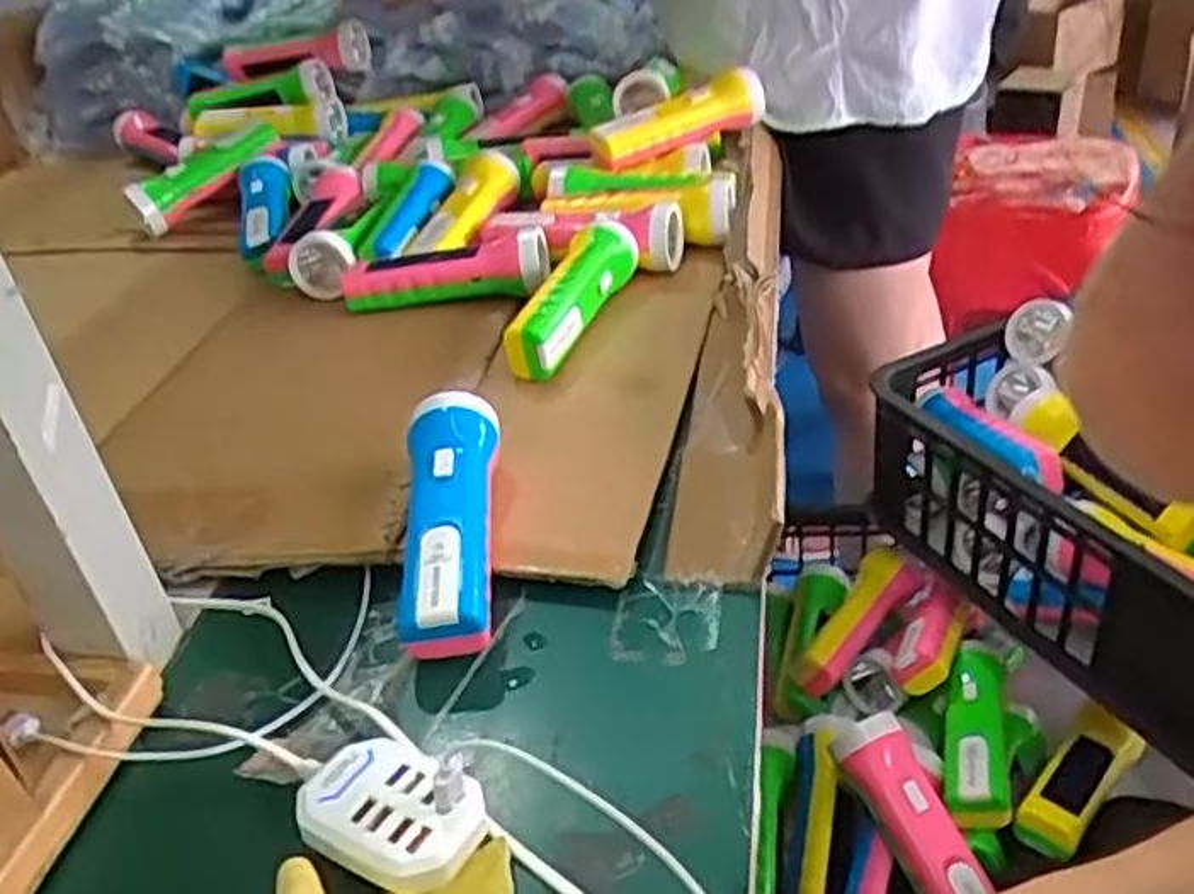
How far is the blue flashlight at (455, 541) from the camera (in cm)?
54.1
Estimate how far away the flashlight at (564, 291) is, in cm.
74.9
